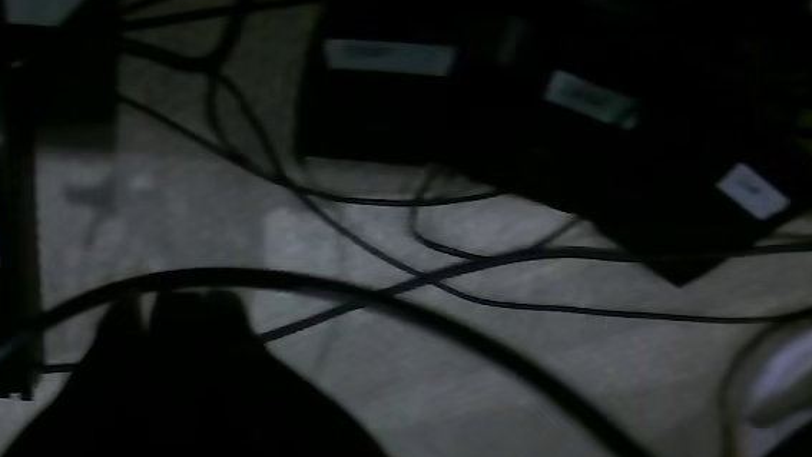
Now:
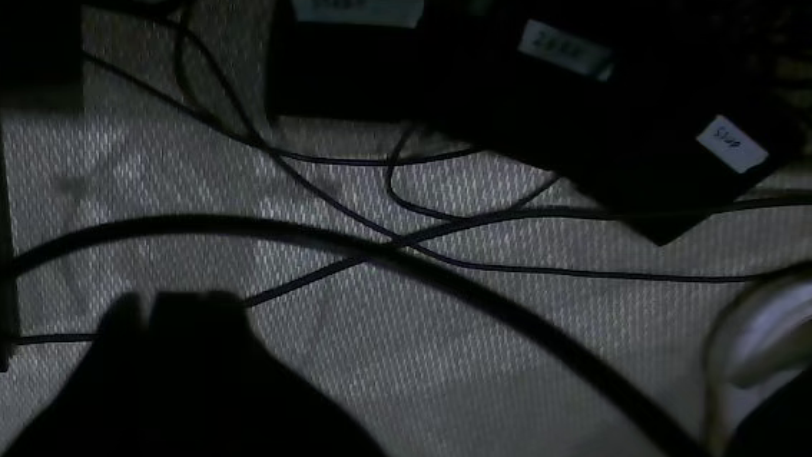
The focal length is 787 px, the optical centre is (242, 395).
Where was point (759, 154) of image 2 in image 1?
[780, 200]
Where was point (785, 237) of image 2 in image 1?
[803, 280]
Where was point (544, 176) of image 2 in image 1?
[565, 219]
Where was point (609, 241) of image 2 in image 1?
[628, 281]
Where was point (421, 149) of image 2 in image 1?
[445, 191]
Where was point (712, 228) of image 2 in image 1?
[730, 271]
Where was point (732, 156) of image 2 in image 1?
[752, 203]
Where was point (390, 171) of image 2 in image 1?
[413, 211]
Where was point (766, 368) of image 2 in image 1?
[784, 409]
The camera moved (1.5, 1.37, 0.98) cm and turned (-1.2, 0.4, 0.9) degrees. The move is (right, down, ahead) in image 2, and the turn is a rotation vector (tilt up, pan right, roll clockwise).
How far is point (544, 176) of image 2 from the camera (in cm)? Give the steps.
In image 1: (565, 219)
Lens distortion: small
Corrected for the turn = (565, 219) rotated by (1.2, -0.4, -0.9) degrees = (557, 197)
Parallax in y = 197 − 176 = 21 px
Pixels from centre = 197 − 395 = -198 px
Depth = (focal length × move down − pixels from centre × move ahead) / parallax = (787 × 1.37 − (-198) × 0.98) / 21 = (1078.19 − (-194.04)) / 21 = 1272.23 / 21 = 60.6 cm
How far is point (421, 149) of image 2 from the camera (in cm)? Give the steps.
In image 1: (445, 191)
Lens distortion: small
Corrected for the turn = (445, 191) rotated by (1.2, -0.4, -0.9) degrees = (437, 171)
Parallax in y = 171 − 149 = 22 px
Pixels from centre = 171 − 395 = -224 px
Depth = (focal length × move down − pixels from centre × move ahead) / parallax = (787 × 1.37 − (-224) × 0.98) / 22 = (1078.19 − (-219.52)) / 22 = 1297.71 / 22 = 59.0 cm
